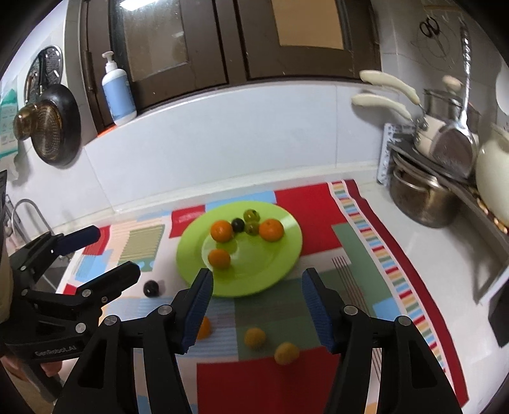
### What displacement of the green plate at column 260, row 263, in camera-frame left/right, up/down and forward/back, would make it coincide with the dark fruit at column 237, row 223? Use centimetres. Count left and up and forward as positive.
4.0, 6.2, 5.2

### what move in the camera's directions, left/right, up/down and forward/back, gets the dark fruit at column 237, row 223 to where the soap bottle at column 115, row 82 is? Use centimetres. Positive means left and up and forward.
25.3, 28.5, -10.7

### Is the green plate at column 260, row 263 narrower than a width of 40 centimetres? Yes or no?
yes

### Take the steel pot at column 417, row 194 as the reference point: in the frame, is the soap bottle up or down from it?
up

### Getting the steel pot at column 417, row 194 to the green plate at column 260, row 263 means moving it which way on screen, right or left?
left

